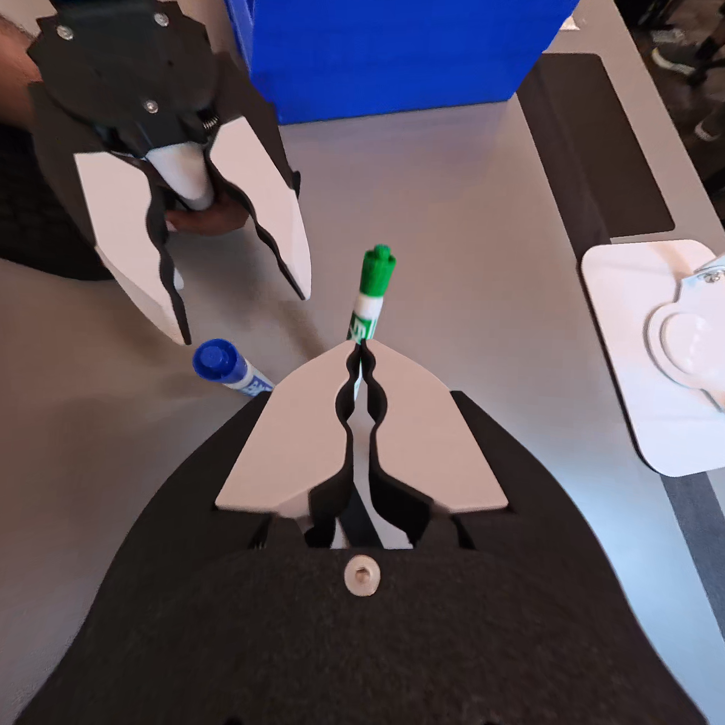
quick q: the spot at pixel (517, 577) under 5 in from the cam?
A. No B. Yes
B

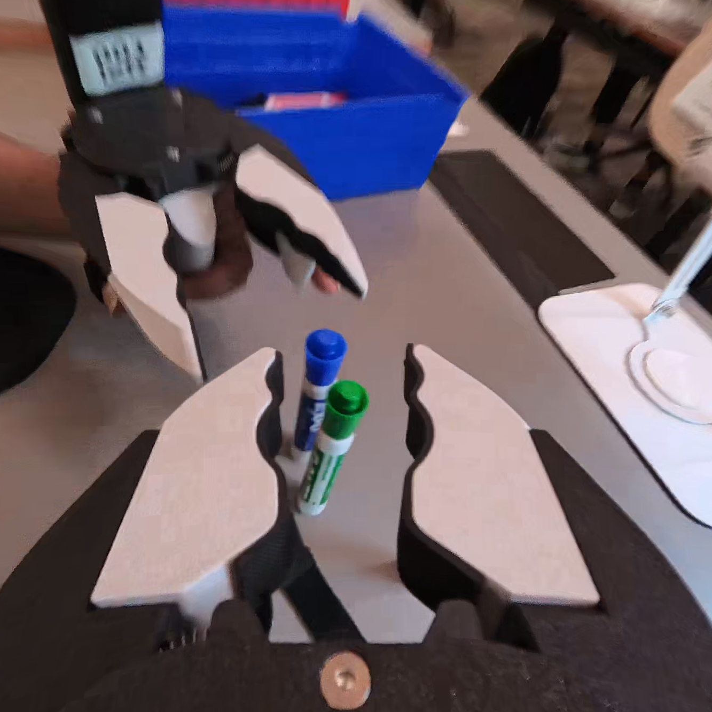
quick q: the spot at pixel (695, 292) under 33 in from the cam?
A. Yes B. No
B

